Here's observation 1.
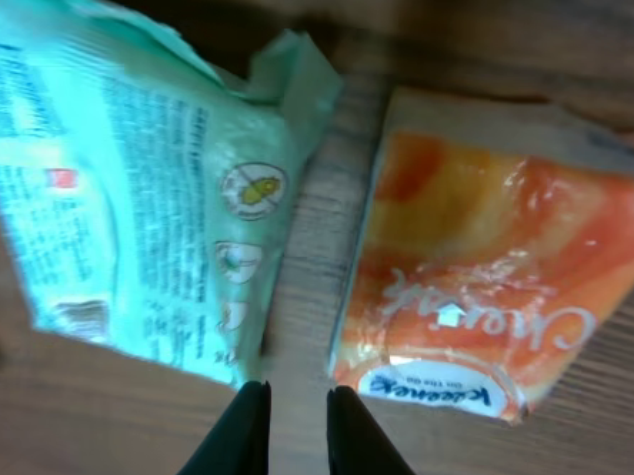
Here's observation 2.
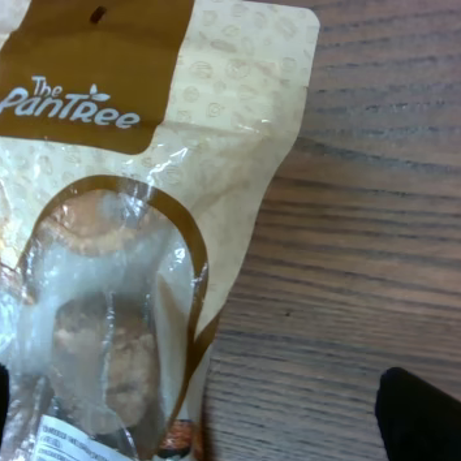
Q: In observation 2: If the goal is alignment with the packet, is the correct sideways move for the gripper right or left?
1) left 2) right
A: 1) left
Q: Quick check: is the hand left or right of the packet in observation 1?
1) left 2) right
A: 1) left
